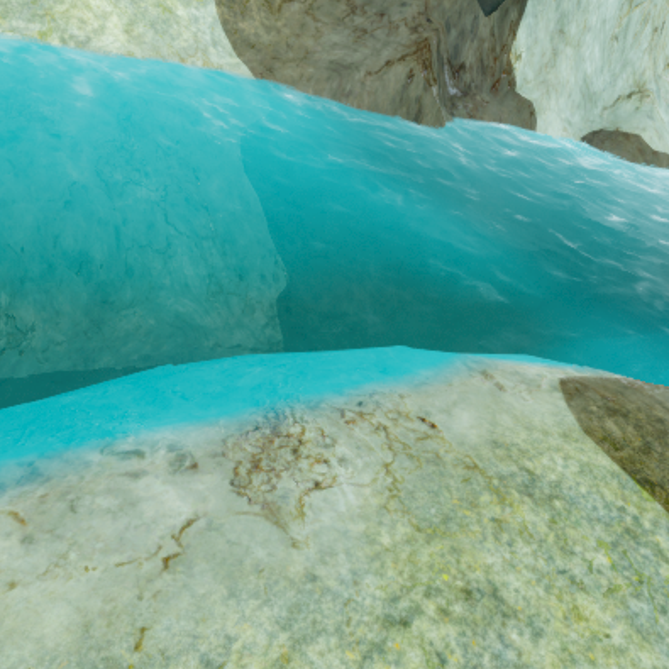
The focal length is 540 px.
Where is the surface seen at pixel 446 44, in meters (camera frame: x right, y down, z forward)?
(3.73, -9.61, 18.22)

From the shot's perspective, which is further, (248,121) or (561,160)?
(561,160)

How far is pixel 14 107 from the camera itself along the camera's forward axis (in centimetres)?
1325

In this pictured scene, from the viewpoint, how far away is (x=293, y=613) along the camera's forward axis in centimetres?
420

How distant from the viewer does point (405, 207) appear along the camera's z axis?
697 inches

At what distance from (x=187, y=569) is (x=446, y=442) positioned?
3178mm

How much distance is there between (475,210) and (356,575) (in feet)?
52.4

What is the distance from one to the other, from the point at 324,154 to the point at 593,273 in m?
10.2

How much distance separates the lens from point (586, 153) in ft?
67.3

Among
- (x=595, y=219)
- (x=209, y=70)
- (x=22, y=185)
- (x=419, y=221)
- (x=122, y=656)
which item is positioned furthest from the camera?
(x=595, y=219)

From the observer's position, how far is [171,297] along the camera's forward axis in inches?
547

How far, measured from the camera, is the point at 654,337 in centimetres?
1486

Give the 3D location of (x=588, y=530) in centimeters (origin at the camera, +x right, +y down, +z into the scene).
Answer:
(267, 207, 557)

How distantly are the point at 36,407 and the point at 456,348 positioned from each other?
42.8ft

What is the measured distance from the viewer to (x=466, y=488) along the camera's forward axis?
18.6 ft

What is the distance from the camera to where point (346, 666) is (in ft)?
13.1

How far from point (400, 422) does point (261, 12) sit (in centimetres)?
1577

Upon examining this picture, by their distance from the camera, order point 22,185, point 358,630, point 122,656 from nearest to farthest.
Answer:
1. point 122,656
2. point 358,630
3. point 22,185

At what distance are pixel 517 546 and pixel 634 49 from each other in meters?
23.2

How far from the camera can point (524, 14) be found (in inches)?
767

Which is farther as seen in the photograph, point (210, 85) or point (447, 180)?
point (447, 180)

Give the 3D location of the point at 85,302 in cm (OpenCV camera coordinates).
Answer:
(-602, -76, 1331)

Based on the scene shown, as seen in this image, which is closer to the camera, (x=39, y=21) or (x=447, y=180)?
(x=39, y=21)
